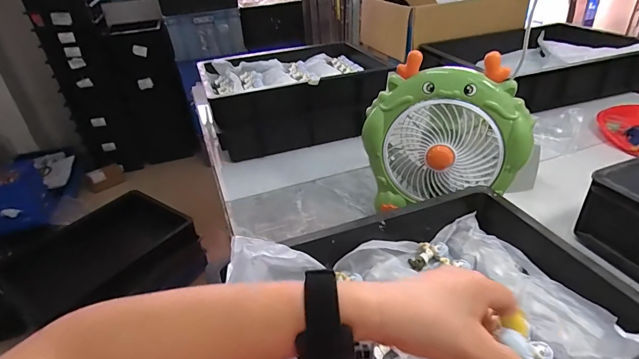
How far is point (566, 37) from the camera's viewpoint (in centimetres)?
121.3

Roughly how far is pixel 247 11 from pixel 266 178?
63.28 inches

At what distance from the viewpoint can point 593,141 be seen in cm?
85.0

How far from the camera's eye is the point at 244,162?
2.940 feet

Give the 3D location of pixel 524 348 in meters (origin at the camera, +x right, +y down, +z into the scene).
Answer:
(0.143, 0.118, 0.262)

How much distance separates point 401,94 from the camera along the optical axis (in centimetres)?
57.6

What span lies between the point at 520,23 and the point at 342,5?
0.604 metres

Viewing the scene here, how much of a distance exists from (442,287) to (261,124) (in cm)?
67.6

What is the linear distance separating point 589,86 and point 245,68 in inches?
36.58

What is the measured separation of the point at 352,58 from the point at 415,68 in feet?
1.658

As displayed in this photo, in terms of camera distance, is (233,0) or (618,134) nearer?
(618,134)

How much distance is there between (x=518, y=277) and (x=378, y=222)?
0.201 metres

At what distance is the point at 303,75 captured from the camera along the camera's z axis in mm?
987

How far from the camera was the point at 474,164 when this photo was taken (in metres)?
0.590

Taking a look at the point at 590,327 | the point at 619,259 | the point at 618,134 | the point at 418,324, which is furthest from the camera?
the point at 618,134

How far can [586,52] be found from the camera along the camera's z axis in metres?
1.149

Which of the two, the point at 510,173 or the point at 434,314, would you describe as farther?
the point at 510,173

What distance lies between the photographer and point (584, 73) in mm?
975

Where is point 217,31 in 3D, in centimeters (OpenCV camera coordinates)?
(-57.3, -83.2, 210.7)

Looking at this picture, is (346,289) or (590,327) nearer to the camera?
(346,289)

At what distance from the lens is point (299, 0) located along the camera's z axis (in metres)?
2.175

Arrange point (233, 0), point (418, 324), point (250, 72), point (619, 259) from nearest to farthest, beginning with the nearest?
1. point (418, 324)
2. point (619, 259)
3. point (250, 72)
4. point (233, 0)

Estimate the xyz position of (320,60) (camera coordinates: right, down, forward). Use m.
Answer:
(0.004, -0.339, 1.065)
